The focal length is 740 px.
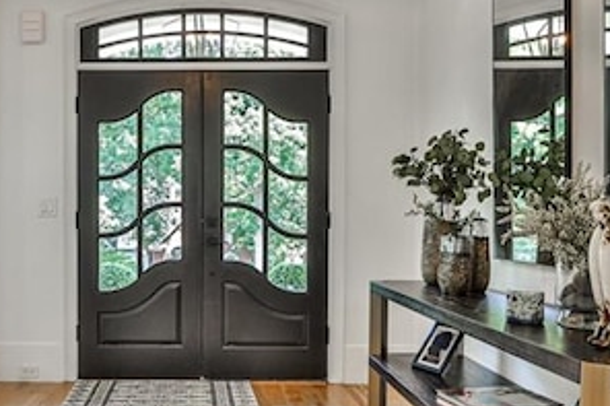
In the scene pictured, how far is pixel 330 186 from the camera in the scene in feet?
15.7

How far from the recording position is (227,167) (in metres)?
4.70

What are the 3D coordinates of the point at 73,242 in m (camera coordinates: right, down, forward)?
(-1.49, 0.25, 4.55)

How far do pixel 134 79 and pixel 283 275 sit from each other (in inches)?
62.0

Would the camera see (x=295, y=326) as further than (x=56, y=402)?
Yes

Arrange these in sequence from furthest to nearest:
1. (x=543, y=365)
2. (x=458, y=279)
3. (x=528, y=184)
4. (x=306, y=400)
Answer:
(x=306, y=400), (x=458, y=279), (x=528, y=184), (x=543, y=365)

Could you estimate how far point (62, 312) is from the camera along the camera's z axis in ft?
14.9

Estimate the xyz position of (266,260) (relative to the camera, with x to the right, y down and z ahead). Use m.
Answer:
(-0.26, 0.37, 4.75)

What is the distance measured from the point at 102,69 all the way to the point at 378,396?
2.66m

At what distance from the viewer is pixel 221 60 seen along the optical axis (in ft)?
15.4

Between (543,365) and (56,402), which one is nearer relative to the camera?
(543,365)

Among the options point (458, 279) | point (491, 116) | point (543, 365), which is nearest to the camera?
point (543, 365)

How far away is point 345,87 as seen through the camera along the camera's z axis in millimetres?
4785

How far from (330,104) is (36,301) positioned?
7.45 feet

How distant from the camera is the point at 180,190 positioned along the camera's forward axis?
15.3 feet

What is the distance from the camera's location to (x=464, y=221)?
2984mm

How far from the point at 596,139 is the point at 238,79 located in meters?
2.59

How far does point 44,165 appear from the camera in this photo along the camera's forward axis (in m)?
4.53

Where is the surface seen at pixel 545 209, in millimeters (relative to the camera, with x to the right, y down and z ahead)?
(679, 21, 2274)

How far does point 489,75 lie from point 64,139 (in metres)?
2.56

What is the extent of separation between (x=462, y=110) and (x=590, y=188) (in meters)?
1.75

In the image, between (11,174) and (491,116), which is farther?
(11,174)

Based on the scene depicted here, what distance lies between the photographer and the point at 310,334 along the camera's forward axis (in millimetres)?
4786
